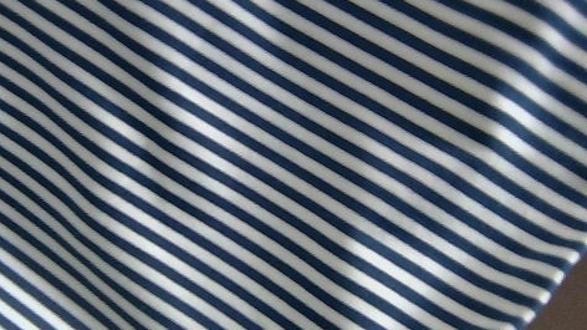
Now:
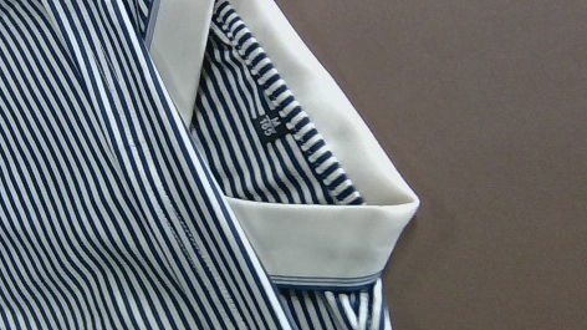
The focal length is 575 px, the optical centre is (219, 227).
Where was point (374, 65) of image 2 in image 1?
out of view
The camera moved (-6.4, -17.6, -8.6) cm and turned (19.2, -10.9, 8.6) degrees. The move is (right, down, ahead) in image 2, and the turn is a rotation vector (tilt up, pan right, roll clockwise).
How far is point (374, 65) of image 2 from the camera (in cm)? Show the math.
Match in image 1: out of view, so can't triangulate
Estimated depth: about 28.0 cm
